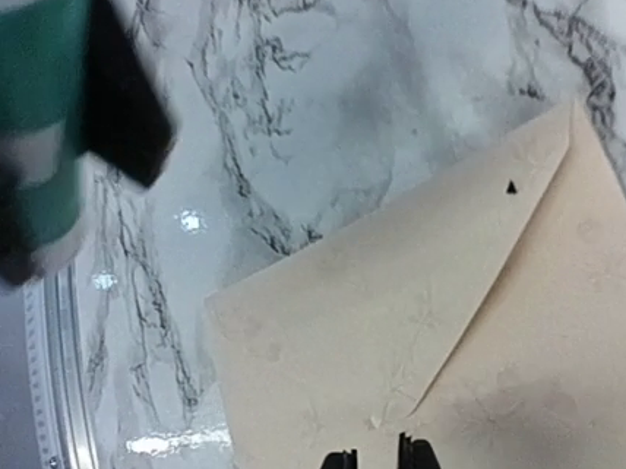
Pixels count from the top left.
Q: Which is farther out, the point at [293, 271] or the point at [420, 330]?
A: The point at [293, 271]
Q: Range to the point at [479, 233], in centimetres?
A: 13.4 cm
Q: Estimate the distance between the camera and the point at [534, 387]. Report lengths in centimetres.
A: 11.8 cm
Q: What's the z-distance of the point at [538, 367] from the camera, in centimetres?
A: 11.8 cm
